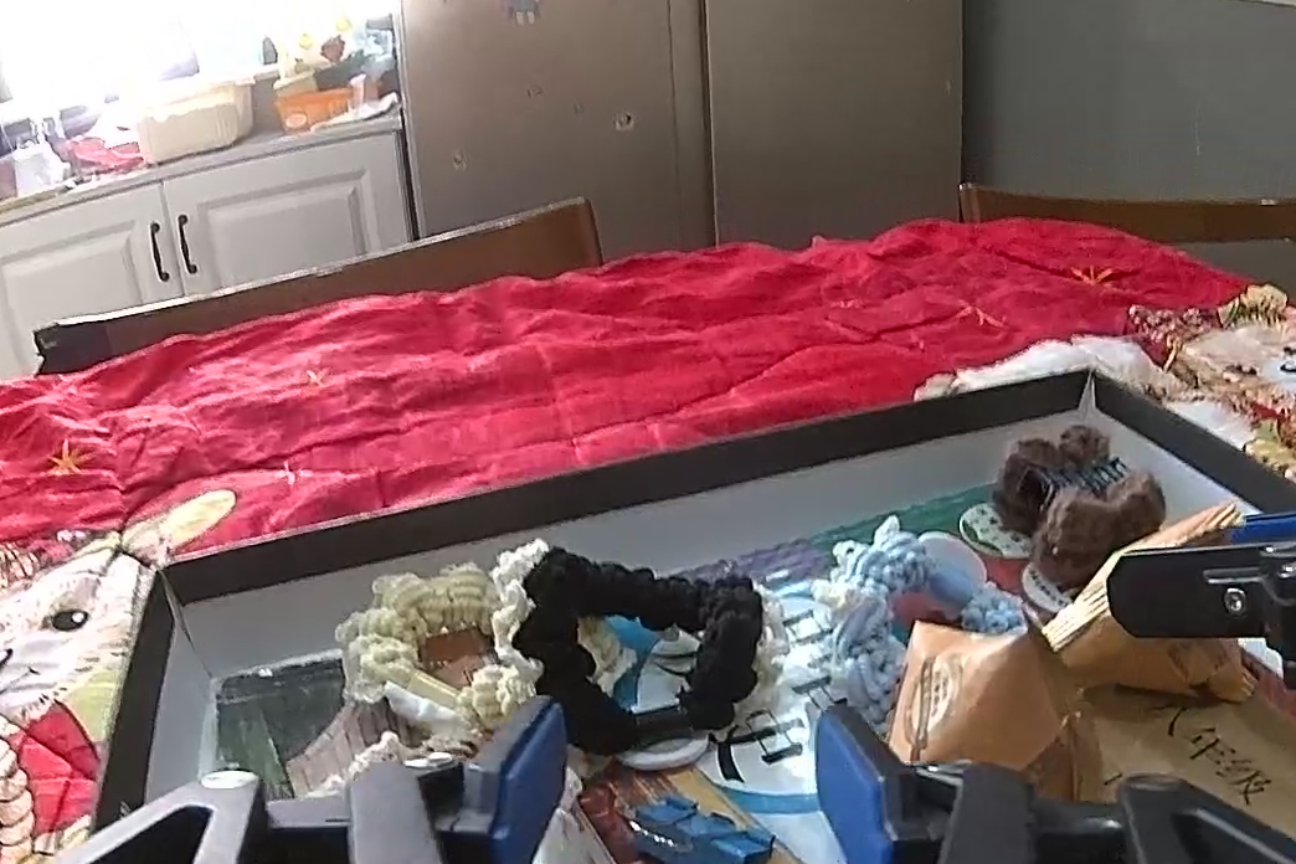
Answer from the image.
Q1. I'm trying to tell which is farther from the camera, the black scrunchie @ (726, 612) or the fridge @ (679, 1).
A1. fridge

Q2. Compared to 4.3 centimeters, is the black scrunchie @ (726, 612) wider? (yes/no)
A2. yes

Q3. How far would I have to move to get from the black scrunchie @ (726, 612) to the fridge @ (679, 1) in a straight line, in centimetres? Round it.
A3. 127

